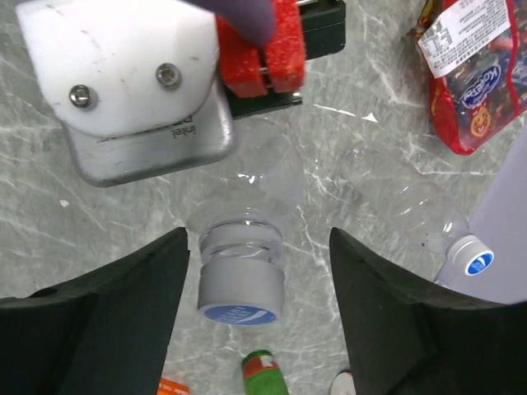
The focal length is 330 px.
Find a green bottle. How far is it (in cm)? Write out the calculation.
Location: (262, 374)
Edge pixels: (243, 372), (281, 372)
Apparent size = 281 - 243 = 38 px
Physical size ≈ 6.4 cm
Depth = focal length × physical size / apparent size = 330 × 6.4 / 38 = 55.6 cm
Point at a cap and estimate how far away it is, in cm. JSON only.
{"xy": [240, 288], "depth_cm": 10.3}
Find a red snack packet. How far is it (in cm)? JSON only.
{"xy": [471, 40], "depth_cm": 35.0}
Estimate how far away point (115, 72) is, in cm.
7.2
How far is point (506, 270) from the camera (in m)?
0.531
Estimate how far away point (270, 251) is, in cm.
11.5
